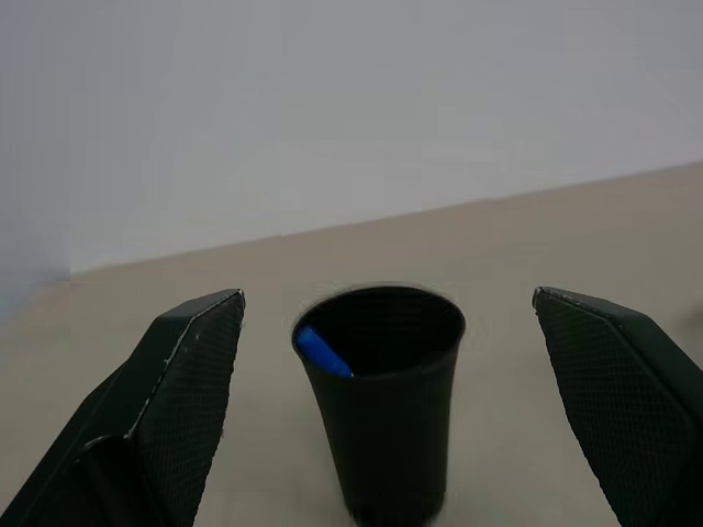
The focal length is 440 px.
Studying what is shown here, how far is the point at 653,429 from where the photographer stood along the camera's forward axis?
0.211ft

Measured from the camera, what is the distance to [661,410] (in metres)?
0.06

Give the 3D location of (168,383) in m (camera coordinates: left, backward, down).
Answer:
(0.027, -0.064, 0.018)

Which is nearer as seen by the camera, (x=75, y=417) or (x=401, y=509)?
(x=75, y=417)

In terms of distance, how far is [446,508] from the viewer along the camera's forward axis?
0.792ft

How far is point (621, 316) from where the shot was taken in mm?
75

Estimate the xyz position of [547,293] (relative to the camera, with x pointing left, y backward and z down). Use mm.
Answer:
(-45, -98, 6)

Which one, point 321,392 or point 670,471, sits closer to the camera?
point 670,471

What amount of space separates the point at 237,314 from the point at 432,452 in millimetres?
161

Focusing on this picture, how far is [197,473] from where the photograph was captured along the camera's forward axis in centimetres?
7.4

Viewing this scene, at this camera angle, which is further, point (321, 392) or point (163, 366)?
point (321, 392)

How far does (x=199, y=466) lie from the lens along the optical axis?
7.5 cm

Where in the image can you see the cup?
(385, 407)

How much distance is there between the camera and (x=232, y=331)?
97 mm

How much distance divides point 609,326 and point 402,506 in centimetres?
19.4

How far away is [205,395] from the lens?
79 mm

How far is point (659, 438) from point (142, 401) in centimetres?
7.5
